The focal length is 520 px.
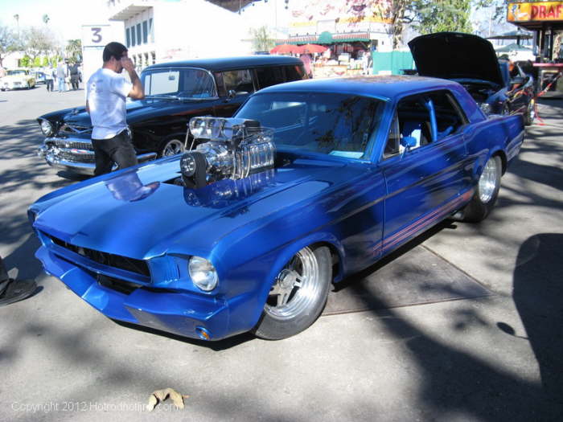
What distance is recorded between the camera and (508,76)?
9008 mm

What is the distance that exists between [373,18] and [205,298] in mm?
48003

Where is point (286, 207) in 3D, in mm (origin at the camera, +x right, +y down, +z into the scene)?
(30, -19, 3000)

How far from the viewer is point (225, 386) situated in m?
2.81

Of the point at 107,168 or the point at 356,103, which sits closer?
the point at 356,103

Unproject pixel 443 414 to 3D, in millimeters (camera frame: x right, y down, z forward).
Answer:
(800, 1005, 2547)

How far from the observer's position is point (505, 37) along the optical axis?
3400 cm

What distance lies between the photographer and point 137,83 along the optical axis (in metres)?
5.33

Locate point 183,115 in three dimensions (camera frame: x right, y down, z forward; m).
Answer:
(-1.36, -1.33, 7.20)

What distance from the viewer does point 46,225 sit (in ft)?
10.7

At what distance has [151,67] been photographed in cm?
817

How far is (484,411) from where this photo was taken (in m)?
2.56

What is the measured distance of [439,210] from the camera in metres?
4.35

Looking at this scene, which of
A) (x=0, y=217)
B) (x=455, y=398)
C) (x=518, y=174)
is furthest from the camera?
(x=518, y=174)

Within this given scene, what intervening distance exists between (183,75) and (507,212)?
4942 millimetres

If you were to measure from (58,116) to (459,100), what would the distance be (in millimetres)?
5816

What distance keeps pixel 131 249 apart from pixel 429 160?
2.48m

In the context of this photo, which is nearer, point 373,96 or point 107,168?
point 373,96

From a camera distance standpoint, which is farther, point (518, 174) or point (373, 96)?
point (518, 174)

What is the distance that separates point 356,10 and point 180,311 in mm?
49460

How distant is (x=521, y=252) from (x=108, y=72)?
14.1 feet

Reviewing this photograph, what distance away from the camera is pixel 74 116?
7.25 m

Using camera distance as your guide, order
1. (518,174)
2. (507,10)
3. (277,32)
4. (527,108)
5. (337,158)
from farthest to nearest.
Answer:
(277,32)
(507,10)
(527,108)
(518,174)
(337,158)
